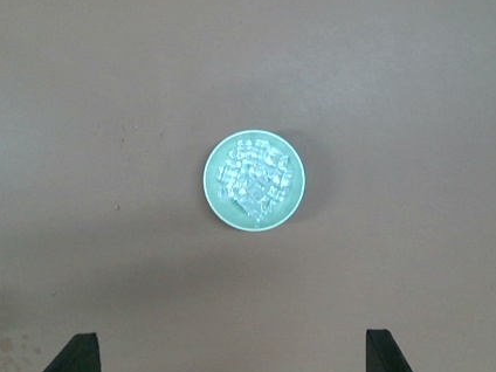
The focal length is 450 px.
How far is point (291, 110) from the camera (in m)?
0.64
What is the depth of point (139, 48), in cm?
63.6
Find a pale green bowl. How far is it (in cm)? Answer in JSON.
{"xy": [226, 208], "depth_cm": 62.3}
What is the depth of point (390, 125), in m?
0.64
